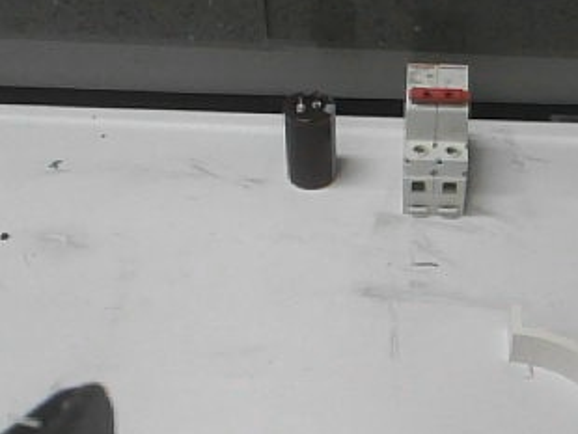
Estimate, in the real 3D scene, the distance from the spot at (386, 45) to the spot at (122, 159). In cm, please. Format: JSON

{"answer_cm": 17.6}

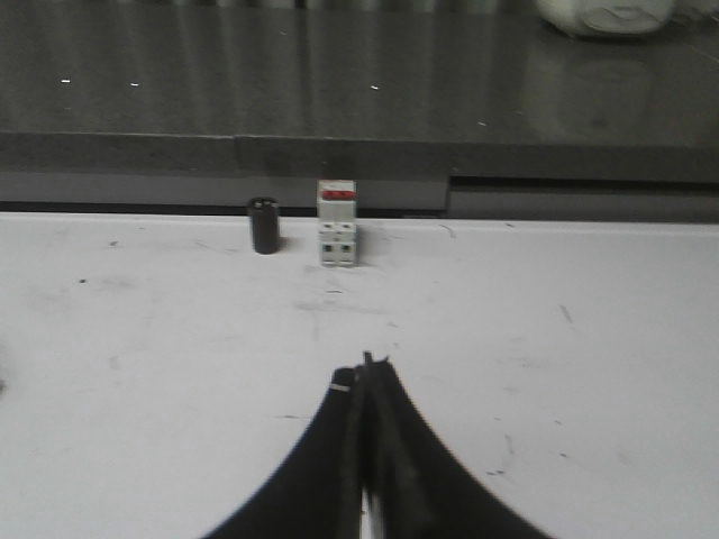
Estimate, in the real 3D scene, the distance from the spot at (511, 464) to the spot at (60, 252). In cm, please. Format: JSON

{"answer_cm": 46.0}

